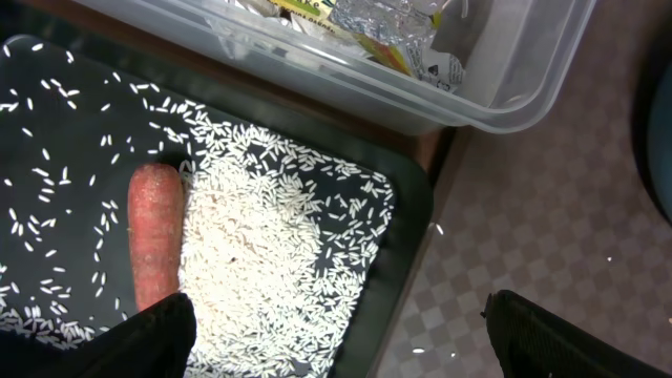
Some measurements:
- For the carrot to be kept by the crop, which half of the frame should be trimmed off, right or left?
- right
- Suppose the planner mirrors the frame horizontally. Which side, right or left, holds the black tray at <24, 21>?
- right
- If the image were cropped to keep only x >= width / 2, would the carrot be cut out?
- yes
